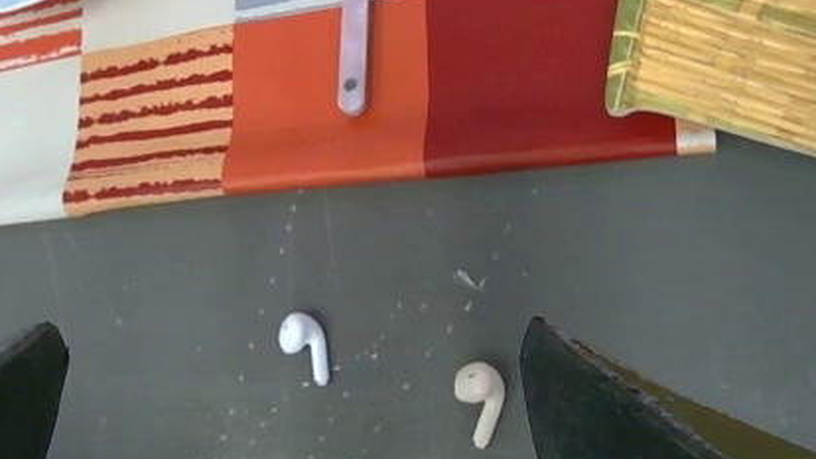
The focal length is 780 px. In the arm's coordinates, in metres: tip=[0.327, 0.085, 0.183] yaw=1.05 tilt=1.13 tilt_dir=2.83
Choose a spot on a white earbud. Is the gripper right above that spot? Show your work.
White earbud: at (479, 385)
Where the gripper would land: (470, 370)
Gap right in the picture ≈ 0.003 m
Gap up in the picture ≈ -0.005 m
Picture right, in the arm's axes = (cos(yaw), sin(yaw)) = (cos(1.05), sin(1.05)) = (0.498, 0.867)
Picture up, in the arm's axes = (-sin(yaw), cos(yaw)) = (-0.867, 0.498)
Move = gap right * picture right + gap up * picture up = 0.003 * (0.498, 0.867) + (-0.005) * (-0.867, 0.498) = (0.006, 0.000) m
New position = tip + move = (0.327, 0.085) + (0.006, 0.000) = (0.333, 0.085) m
Length of the move = sqrt(0.006^2 + 0.000^2) = 0.006 m
Lined up (within 0.02 m)? 0.006 < 0.02, so yes
